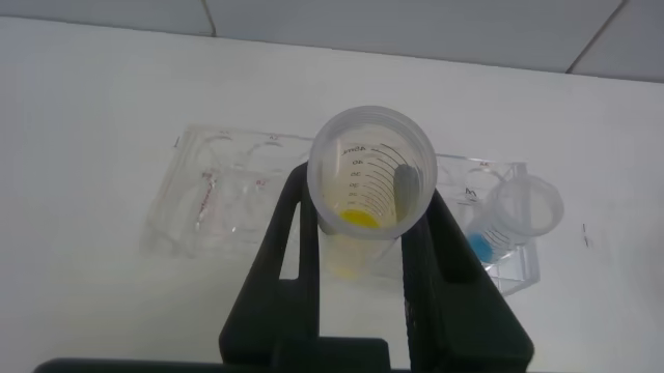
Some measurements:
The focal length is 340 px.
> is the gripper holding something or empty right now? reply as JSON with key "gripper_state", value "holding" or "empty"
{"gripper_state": "holding"}
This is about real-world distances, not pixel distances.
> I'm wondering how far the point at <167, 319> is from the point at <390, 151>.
about 23.1 cm
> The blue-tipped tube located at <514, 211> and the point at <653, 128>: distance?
about 29.4 cm
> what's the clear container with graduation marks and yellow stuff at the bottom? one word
tube
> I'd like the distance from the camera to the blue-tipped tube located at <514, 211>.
about 16.4 cm
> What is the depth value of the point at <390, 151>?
about 11.1 cm
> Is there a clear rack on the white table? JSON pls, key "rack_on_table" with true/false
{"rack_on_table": true}
